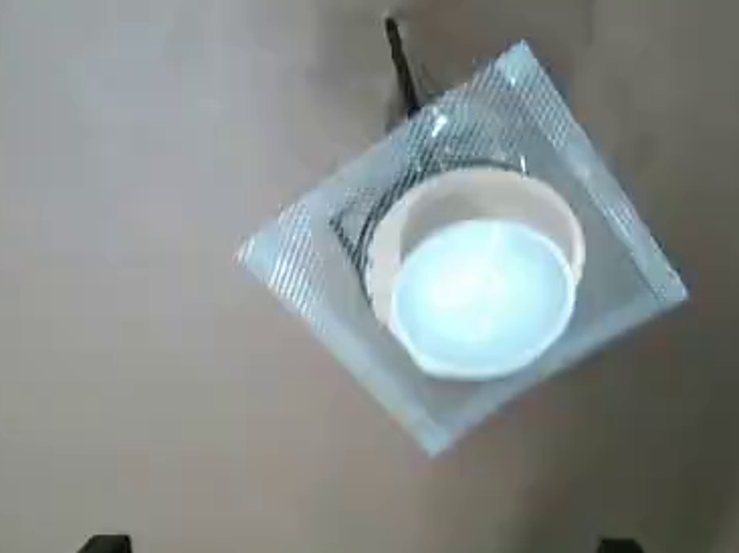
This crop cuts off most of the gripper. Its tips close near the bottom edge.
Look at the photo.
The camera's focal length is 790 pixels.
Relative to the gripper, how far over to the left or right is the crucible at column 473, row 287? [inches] 1.1 inches to the right
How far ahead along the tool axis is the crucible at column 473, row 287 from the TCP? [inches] 4.6 inches
